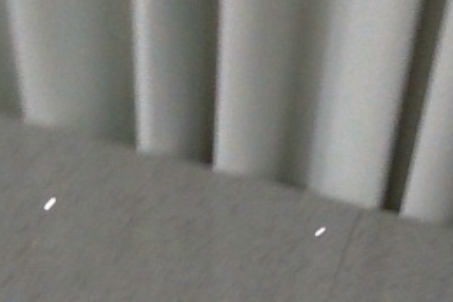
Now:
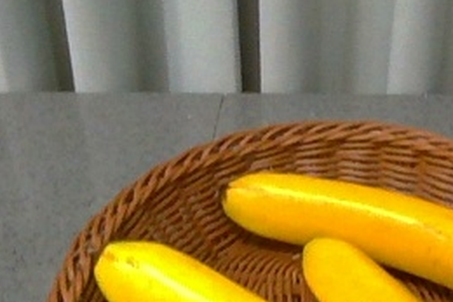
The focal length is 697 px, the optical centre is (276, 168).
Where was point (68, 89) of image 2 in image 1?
[208, 162]
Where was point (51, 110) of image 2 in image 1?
[186, 189]
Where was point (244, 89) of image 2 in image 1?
[385, 206]
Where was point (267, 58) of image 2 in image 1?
[417, 182]
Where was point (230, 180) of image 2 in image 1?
out of view
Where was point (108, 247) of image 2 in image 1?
out of view
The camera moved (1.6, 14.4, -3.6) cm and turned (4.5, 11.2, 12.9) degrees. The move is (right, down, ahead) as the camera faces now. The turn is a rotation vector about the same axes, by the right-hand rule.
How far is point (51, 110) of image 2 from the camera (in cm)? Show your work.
In image 1: (186, 189)
Lens distortion: small
With the camera's turn undone = (186, 189) rotated by (-4.5, -11.2, -12.9) degrees = (56, 282)
Disparity in y = 282 - 110 = 172 px
Pixels from centre = 282 - 168 = 114 px
Depth = (focal length · move down - pixels from centre · move ahead) / disparity = (697 · 14.4 - 114 · (-3.6)) / 172 = (10036.8 - (-410.4)) / 172 = 10447.2 / 172 = 60.7 cm
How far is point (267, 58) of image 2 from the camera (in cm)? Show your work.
In image 1: (417, 182)
Lens distortion: small
With the camera's turn undone = (417, 182) rotated by (-4.5, -11.2, -12.9) degrees = (286, 220)
Disparity in y = 220 - 58 = 162 px
Pixels from centre = 220 - 168 = 52 px
Depth = (focal length · move down - pixels from centre · move ahead) / disparity = (697 · 14.4 - 52 · (-3.6)) / 162 = (10036.8 - (-187.2)) / 162 = 10224 / 162 = 63.1 cm
